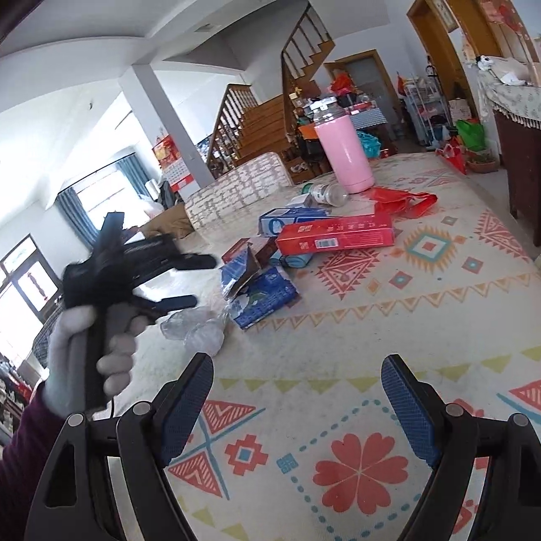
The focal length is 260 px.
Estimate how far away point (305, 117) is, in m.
2.396
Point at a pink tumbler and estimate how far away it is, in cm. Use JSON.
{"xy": [334, 128], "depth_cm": 37.3}
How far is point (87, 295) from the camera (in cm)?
17.2
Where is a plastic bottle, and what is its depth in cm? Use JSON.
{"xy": [332, 194], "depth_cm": 41.1}
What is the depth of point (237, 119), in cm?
385.3
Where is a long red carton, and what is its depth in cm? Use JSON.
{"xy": [369, 229], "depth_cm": 26.5}
